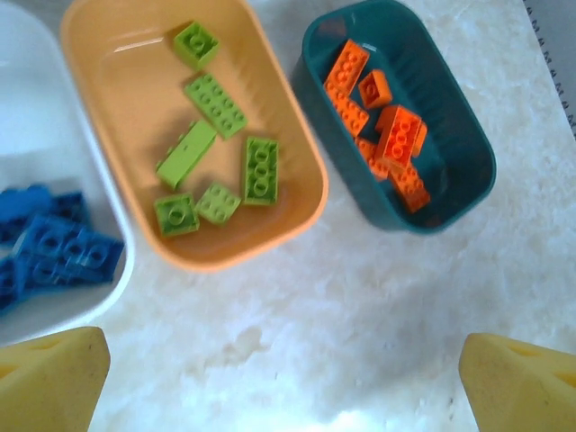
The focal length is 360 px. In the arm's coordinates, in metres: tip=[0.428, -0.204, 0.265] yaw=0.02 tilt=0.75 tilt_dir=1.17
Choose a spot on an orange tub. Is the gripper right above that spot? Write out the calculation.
Orange tub: pixel (126, 99)
Where the gripper would land: (186, 312)
Offset right in the picture ~ -0.068 m
Offset up in the picture ~ 0.194 m
Picture right, in the arm's axes = (cos(yaw), sin(yaw)) = (cos(0.02), sin(0.02)) = (1.000, 0.020)
Picture up, in the arm's axes = (-sin(yaw), cos(yaw)) = (-0.020, 1.000)
Move = offset right * picture right + offset up * picture up = -0.068 * (1.000, 0.020) + 0.194 * (-0.020, 1.000) = (-0.072, 0.193) m
Goal = tip + move = (0.428, -0.204) + (-0.072, 0.193) = (0.356, -0.011) m
Length of the move = sqrt((-0.072)**2 + 0.193**2) = 0.206 m
Lined up (within 0.02 m)? 0.206 >= 0.02, so no
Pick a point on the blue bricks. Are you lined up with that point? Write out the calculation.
Blue bricks: pixel (53, 247)
Where the gripper would land: (186, 312)
Offset right in the picture ~ -0.099 m
Offset up in the picture ~ 0.046 m
Picture right, in the arm's axes = (cos(yaw), sin(yaw)) = (cos(0.02), sin(0.02)) = (1.000, 0.020)
Picture up, in the arm's axes = (-sin(yaw), cos(yaw)) = (-0.020, 1.000)
Move = offset right * picture right + offset up * picture up = -0.099 * (1.000, 0.020) + 0.046 * (-0.020, 1.000) = (-0.100, 0.044) m
Goal = tip + move = (0.428, -0.204) + (-0.100, 0.044) = (0.328, -0.160) m
Length of the move = sqrt((-0.100)**2 + 0.044**2) = 0.109 m
Lined up (within 0.02 m)? 0.109 >= 0.02, so no
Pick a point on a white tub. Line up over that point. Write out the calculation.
White tub: pixel (36, 117)
Where the gripper would land: (186, 312)
Offset right in the picture ~ -0.138 m
Offset up in the picture ~ 0.164 m
Picture right, in the arm's axes = (cos(yaw), sin(yaw)) = (cos(0.02), sin(0.02)) = (1.000, 0.020)
Picture up, in the arm's axes = (-sin(yaw), cos(yaw)) = (-0.020, 1.000)
Move = offset right * picture right + offset up * picture up = -0.138 * (1.000, 0.020) + 0.164 * (-0.020, 1.000) = (-0.141, 0.161) m
Goal = tip + move = (0.428, -0.204) + (-0.141, 0.161) = (0.287, -0.043) m
Length of the move = sqrt((-0.141)**2 + 0.161**2) = 0.214 m
Lined up already (within 0.02 m)? 0.214 >= 0.02, so no
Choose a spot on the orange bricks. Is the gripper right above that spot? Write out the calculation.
Orange bricks: pixel (400, 135)
Where the gripper would land: (186, 312)
Offset right in the picture ~ 0.210 m
Offset up in the picture ~ 0.186 m
Picture right, in the arm's axes = (cos(yaw), sin(yaw)) = (cos(0.02), sin(0.02)) = (1.000, 0.020)
Picture up, in the arm's axes = (-sin(yaw), cos(yaw)) = (-0.020, 1.000)
Move = offset right * picture right + offset up * picture up = 0.210 * (1.000, 0.020) + 0.186 * (-0.020, 1.000) = (0.206, 0.190) m
Goal = tip + move = (0.428, -0.204) + (0.206, 0.190) = (0.634, -0.014) m
Length of the move = sqrt(0.206**2 + 0.190**2) = 0.280 m
Lined up (within 0.02 m)? 0.280 >= 0.02, so no
